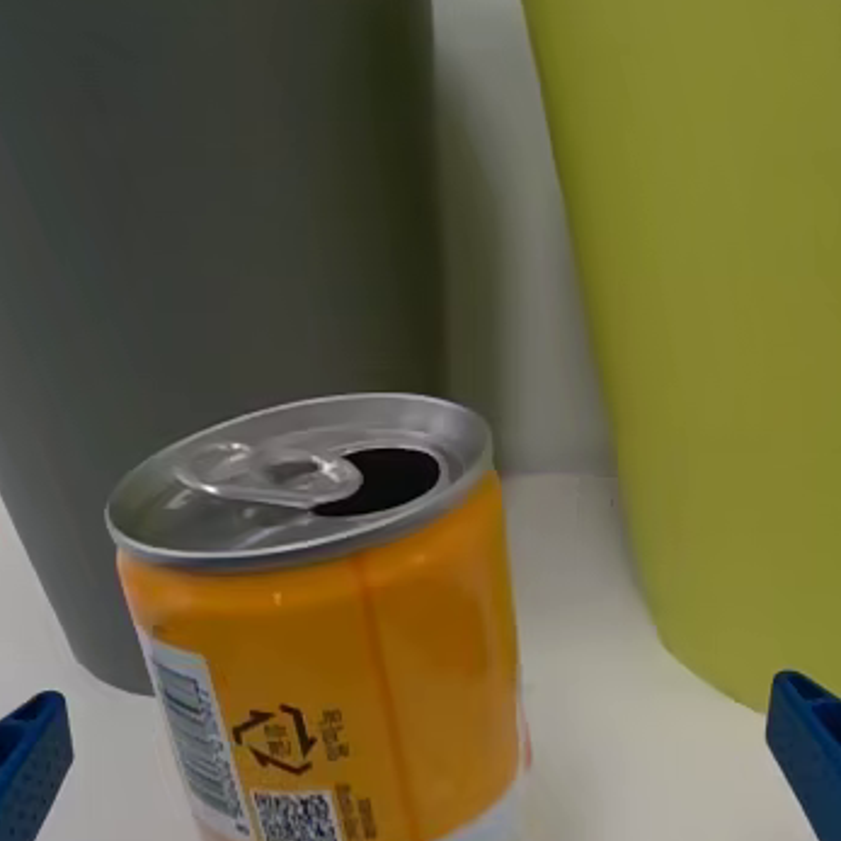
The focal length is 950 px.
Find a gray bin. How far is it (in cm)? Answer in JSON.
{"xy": [161, 216], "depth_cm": 24.0}
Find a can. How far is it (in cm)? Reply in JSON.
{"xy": [352, 747], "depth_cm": 11.5}
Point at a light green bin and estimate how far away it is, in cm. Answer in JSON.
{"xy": [791, 144], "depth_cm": 18.7}
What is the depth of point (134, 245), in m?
0.24
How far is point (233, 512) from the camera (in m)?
0.12
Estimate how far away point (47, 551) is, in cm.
31.0
